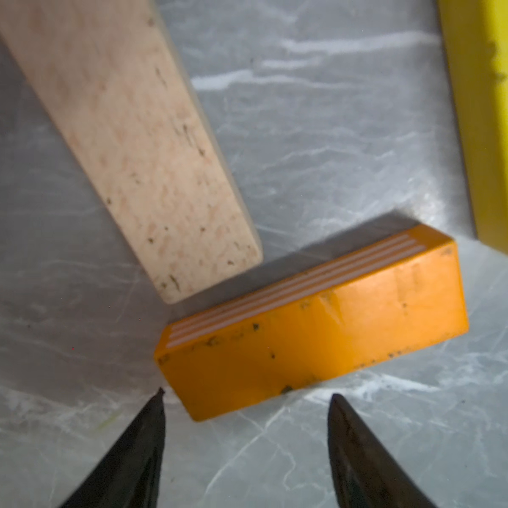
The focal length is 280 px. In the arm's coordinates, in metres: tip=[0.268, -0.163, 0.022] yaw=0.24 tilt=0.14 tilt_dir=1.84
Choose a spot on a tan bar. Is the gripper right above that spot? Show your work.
Tan bar: pixel (133, 145)
Going straight down, the gripper lands at: (249, 388)
Error right in the image: about -0.025 m
Error up in the image: about 0.078 m
Image right, in the arm's axes = (cos(yaw), sin(yaw)) = (cos(0.24), sin(0.24)) = (0.971, 0.238)
Image up, in the arm's axes = (-sin(yaw), cos(yaw)) = (-0.238, 0.971)
Move = error right * image right + error up * image up = -0.025 * (0.971, 0.238) + 0.078 * (-0.238, 0.971) = (-0.043, 0.070) m
Target = tip + move = (0.268, -0.163) + (-0.043, 0.070) = (0.225, -0.093) m
Length of the move = sqrt((-0.043)^2 + 0.070^2) = 0.082 m
Lined up (within 0.02 m)? 0.082 >= 0.02, so no
